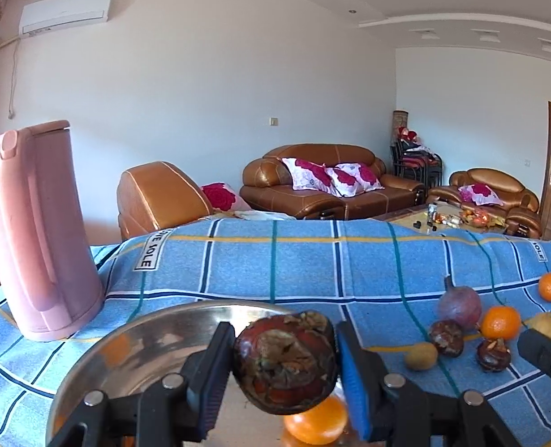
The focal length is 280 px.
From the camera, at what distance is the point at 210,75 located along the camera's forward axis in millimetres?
2263

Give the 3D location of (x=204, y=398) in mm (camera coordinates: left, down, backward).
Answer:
(20, 48, -63)

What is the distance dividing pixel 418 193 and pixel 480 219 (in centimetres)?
165.9

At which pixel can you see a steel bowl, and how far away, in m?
[112, 357], 0.174 m

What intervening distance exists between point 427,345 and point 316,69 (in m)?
3.43

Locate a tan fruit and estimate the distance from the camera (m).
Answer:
(421,355), 0.187 m

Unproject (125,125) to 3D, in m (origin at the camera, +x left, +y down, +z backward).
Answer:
(1.232, -0.847, -1.937)

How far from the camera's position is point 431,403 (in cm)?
5.8

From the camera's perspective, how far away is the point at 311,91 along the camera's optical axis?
299.4cm

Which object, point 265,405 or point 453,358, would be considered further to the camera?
point 453,358

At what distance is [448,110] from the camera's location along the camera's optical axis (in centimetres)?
338.1

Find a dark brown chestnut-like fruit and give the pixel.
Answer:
[285, 366]

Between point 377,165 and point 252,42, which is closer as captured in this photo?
point 252,42

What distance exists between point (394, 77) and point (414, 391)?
16.584 feet

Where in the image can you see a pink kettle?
[34, 232]

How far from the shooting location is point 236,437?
5.53 inches

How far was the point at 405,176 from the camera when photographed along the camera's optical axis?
3660mm

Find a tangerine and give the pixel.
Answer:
(316, 419)

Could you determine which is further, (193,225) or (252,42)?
(252,42)

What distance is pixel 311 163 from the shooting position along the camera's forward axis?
100.89 inches

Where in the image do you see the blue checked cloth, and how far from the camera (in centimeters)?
(291, 263), 31.9 centimeters

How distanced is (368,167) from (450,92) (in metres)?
2.05

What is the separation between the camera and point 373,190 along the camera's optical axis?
2834 millimetres
